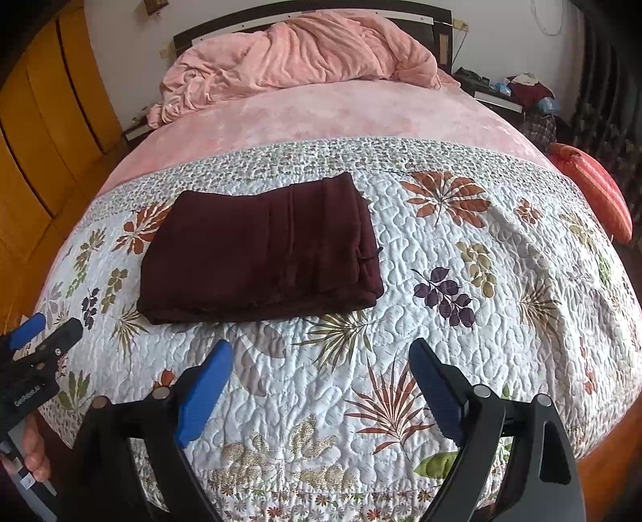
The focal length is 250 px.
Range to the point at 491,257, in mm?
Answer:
Looks like 305 millimeters.
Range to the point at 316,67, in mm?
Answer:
Looks like 866 millimeters.
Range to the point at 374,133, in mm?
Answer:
Looks like 541 millimeters.
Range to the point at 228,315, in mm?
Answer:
Looks like 258 millimeters.
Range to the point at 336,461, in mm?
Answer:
Looks like 195 millimeters.
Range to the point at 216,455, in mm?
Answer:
Looks like 196 millimeters.
